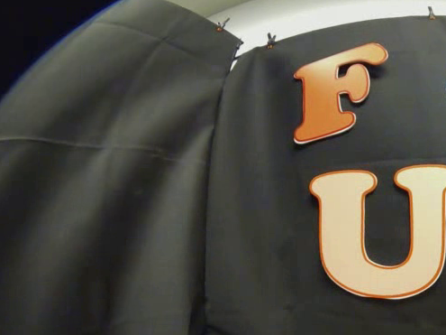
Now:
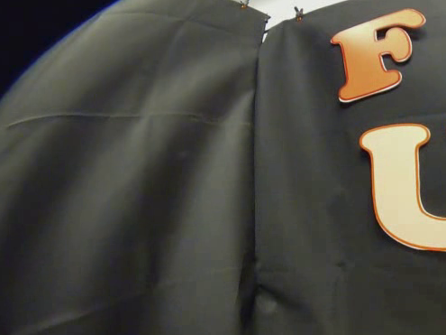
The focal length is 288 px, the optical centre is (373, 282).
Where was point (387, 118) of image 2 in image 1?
[338, 163]
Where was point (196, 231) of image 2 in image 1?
[150, 270]
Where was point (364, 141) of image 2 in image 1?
[314, 186]
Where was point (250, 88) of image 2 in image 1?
[211, 122]
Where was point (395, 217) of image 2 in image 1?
[340, 264]
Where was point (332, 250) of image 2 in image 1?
[278, 293]
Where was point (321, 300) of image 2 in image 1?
out of view
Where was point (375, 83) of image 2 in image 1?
[329, 125]
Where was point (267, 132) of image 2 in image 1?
[222, 171]
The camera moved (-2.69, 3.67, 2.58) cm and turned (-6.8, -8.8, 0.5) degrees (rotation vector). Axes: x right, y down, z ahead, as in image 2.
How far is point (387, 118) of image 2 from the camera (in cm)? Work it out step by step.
In image 1: (338, 163)
Lens distortion: too large to triangulate
Depth ≈ 56.2 cm
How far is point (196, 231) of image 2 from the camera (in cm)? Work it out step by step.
In image 1: (150, 270)
Lens distortion: too large to triangulate
Depth ≈ 52.3 cm
